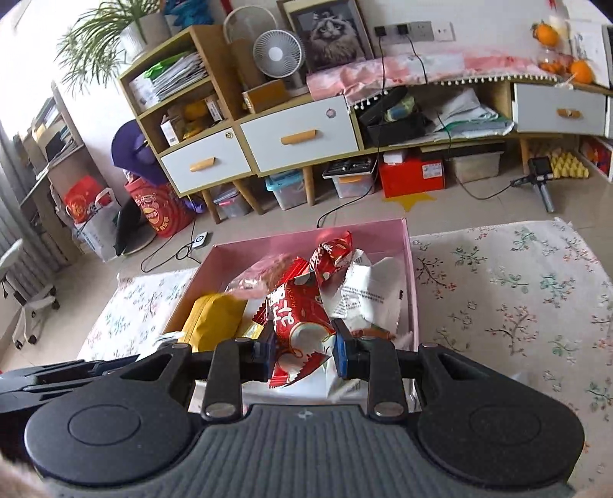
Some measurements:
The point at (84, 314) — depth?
113.4 cm

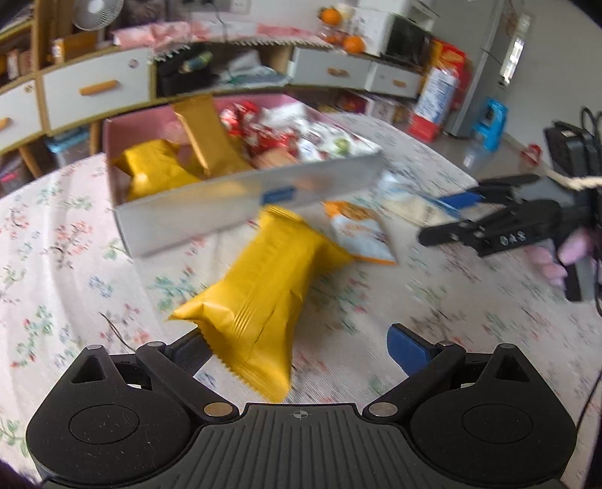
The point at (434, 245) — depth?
23.4 cm

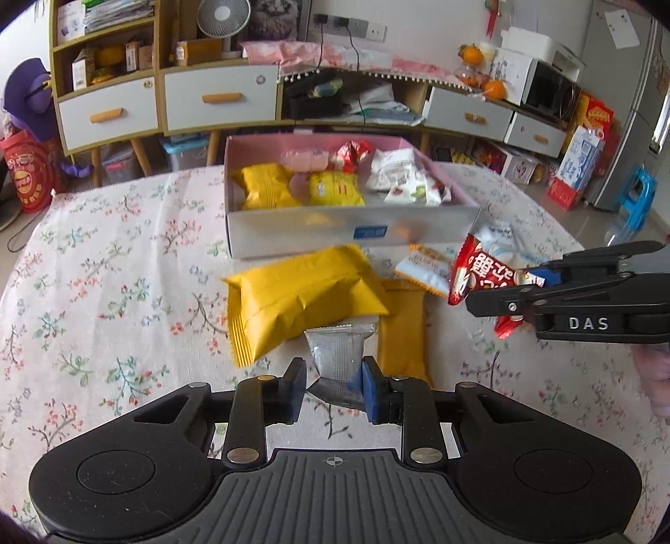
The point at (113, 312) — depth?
20.6 cm

